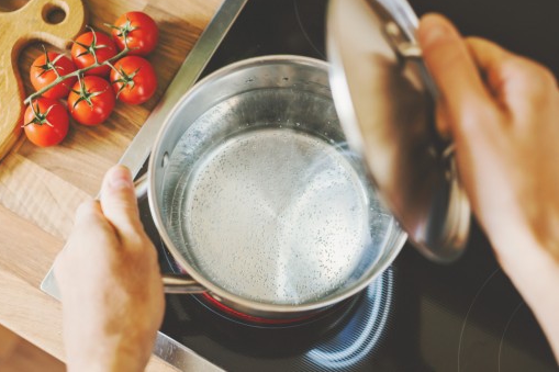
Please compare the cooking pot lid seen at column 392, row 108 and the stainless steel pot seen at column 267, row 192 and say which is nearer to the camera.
the cooking pot lid

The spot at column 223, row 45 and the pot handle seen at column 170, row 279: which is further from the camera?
the spot at column 223, row 45

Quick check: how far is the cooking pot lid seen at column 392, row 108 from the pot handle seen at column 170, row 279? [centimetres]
19.5cm

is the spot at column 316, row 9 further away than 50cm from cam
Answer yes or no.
yes

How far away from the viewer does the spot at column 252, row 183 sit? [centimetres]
77.6cm

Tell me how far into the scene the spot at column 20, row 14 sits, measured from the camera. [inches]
30.2in

